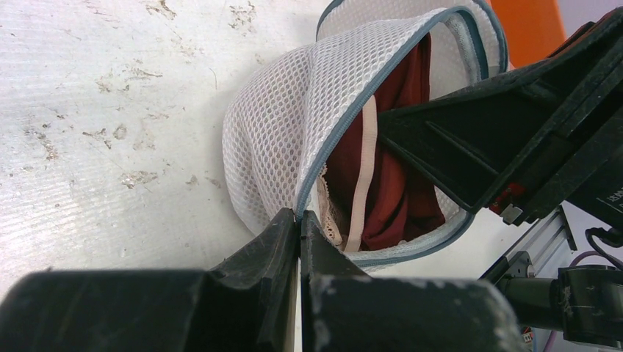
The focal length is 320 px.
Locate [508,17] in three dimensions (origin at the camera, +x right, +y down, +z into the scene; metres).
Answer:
(0.351, -0.287, 0.555)

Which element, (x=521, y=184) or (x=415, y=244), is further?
(x=415, y=244)

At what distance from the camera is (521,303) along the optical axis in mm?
392

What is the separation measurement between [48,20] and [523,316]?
0.542 metres

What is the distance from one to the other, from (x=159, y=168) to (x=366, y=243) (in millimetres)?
146

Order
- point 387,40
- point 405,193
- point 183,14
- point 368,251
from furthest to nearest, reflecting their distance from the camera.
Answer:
point 183,14
point 405,193
point 368,251
point 387,40

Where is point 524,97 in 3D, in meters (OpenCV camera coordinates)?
(0.100, -0.038, 0.147)

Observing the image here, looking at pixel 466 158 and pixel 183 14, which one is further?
pixel 183 14

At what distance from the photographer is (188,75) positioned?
241 mm

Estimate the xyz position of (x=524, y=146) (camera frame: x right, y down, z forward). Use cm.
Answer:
(10.3, -1.6, 15.1)

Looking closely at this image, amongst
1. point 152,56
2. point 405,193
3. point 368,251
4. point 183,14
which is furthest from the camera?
point 183,14

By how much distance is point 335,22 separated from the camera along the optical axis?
25.3 centimetres

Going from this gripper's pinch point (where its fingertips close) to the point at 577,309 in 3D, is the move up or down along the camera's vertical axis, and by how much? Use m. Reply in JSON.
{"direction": "down", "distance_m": 0.122}

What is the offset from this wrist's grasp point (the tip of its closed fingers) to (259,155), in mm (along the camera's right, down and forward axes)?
(-22, -30, 22)

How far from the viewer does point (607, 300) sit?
319 mm

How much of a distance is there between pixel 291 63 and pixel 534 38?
54.3 cm

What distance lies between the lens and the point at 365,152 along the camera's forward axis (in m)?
0.179

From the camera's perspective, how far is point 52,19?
0.197 metres

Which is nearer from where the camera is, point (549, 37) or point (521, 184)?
point (521, 184)

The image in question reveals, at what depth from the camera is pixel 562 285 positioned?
0.361 metres

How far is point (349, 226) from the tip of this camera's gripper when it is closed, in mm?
48

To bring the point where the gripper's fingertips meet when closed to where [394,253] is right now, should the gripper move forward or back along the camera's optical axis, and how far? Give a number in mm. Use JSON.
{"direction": "forward", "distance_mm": 31}

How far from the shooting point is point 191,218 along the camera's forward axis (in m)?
0.221

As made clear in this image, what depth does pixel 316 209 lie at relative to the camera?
0.150 meters

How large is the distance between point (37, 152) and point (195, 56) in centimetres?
12.5

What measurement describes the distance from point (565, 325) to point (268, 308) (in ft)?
1.404

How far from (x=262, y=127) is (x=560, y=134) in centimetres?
14.1
